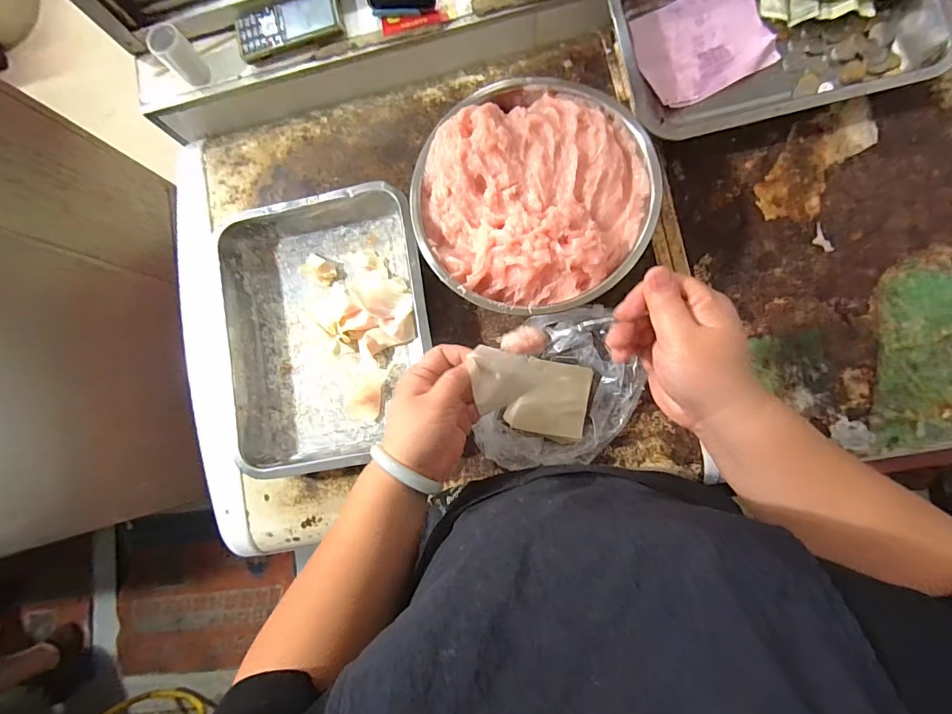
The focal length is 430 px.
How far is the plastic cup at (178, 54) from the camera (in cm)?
51.5
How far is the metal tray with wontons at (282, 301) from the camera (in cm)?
50.4
